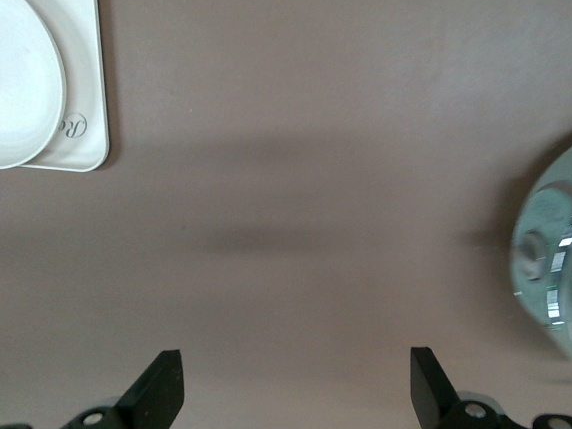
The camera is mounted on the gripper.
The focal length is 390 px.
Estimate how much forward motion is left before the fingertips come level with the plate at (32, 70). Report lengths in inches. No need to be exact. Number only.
11
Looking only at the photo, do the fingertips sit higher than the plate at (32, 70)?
no
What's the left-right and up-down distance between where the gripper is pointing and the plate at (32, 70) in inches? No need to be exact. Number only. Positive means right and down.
(-12, -7)
